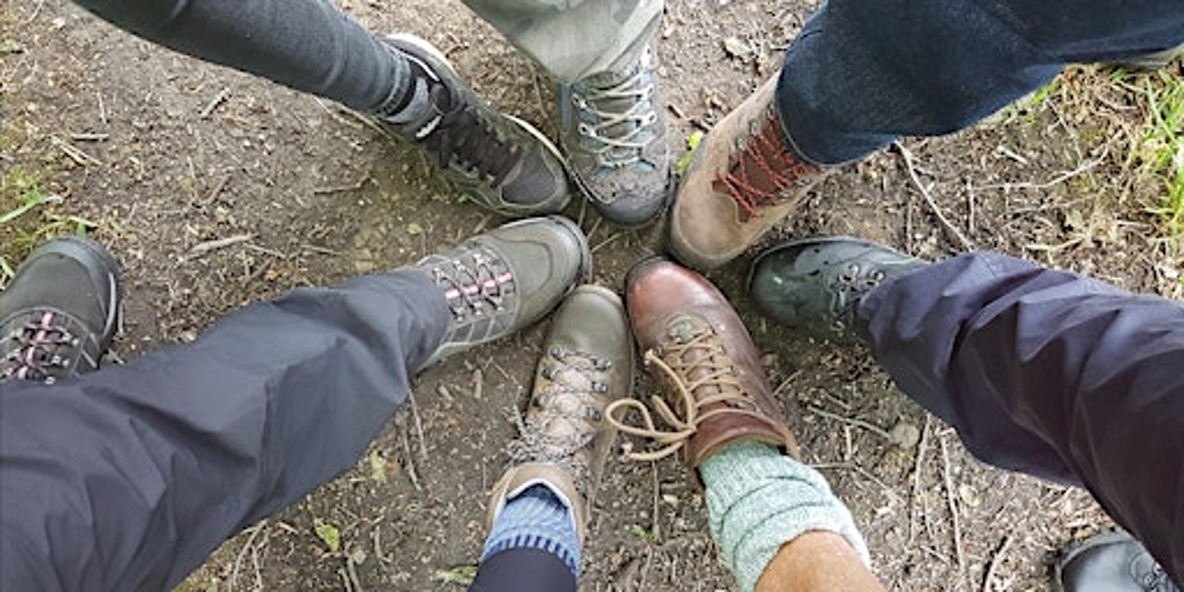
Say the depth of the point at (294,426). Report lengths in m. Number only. 1.341
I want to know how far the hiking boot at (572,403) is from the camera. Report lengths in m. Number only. 1.721
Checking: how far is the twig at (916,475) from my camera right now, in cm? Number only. 173.9
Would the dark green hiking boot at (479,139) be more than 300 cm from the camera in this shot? No
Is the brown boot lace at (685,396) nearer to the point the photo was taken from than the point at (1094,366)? No
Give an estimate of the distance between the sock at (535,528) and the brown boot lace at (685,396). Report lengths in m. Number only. 0.205
